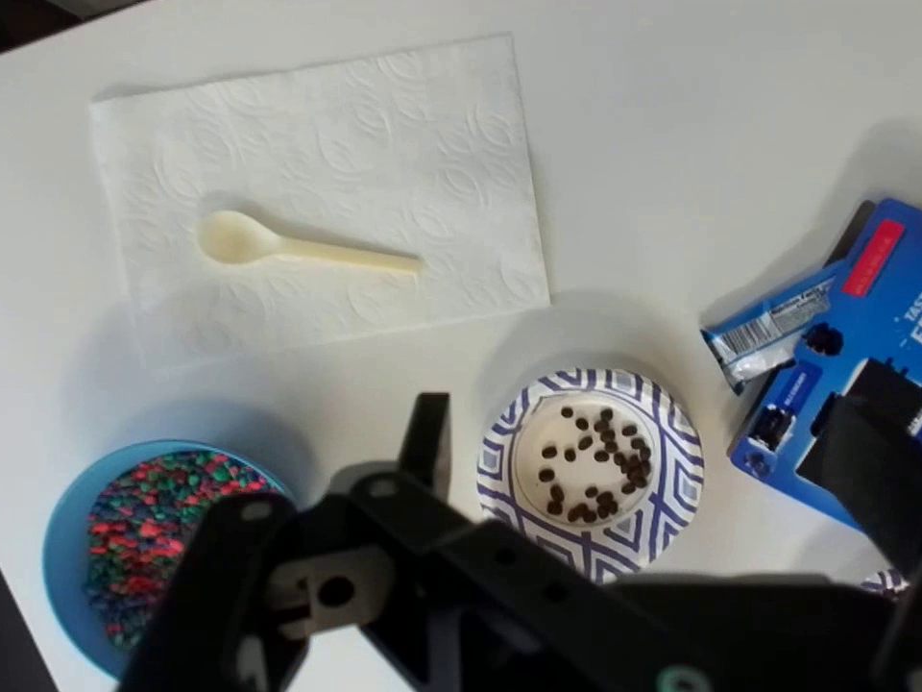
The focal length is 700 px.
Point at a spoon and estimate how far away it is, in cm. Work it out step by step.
Location: (318, 253)
Endpoints: (197, 234), (412, 255)
Size in pixels = √((412 - 197)² + (255 - 234)²) = 216 px
Actual size ≈ 14.5 cm
Depth = focal length × actual size / size in pixels = 700 × 14.5 / 216 = 47.0 cm
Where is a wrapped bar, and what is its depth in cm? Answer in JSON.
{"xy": [774, 328], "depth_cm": 46.1}
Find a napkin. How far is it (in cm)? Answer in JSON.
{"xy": [306, 145], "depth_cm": 47.1}
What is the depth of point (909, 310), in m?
0.44
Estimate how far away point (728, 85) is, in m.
0.46
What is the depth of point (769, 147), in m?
0.47
